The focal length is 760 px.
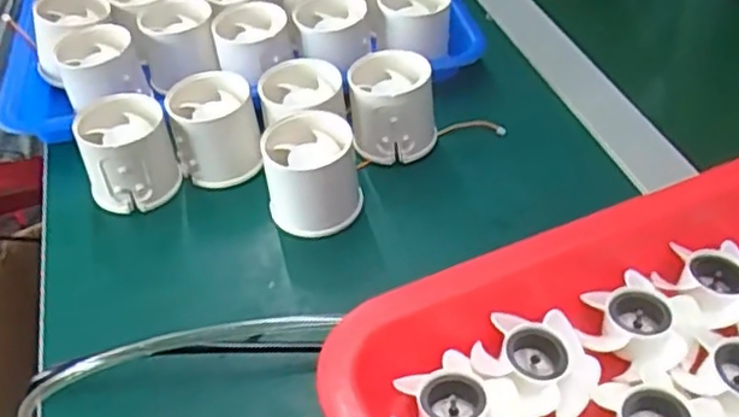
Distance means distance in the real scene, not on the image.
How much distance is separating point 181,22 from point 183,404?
0.290 m

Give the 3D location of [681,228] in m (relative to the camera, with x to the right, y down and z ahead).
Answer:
(0.130, 0.008, 0.315)

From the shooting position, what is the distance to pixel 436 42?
522 millimetres

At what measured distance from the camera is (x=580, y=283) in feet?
0.976

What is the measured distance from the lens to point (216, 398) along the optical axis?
0.366 meters

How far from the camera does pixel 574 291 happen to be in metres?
0.297

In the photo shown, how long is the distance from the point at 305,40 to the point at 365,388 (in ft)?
0.994

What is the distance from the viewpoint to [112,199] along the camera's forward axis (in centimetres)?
45.8

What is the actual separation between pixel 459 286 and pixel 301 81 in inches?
9.40

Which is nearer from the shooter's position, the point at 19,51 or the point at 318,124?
the point at 318,124

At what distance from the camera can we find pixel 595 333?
0.296m

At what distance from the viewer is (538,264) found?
11.62 inches

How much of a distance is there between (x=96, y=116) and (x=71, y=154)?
0.072 m

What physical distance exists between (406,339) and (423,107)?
0.219 meters

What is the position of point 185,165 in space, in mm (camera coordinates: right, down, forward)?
(-118, -27, 486)

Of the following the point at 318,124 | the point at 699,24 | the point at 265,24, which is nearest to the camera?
the point at 318,124

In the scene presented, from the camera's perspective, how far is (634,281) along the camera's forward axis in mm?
297

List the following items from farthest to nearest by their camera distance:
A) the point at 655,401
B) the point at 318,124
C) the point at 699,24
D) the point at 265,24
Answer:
the point at 699,24, the point at 265,24, the point at 318,124, the point at 655,401

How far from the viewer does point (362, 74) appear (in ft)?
1.573

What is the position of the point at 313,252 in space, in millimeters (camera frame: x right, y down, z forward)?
(-33, 26, 443)

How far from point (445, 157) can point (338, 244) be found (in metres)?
0.095

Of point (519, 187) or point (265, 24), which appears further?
point (265, 24)
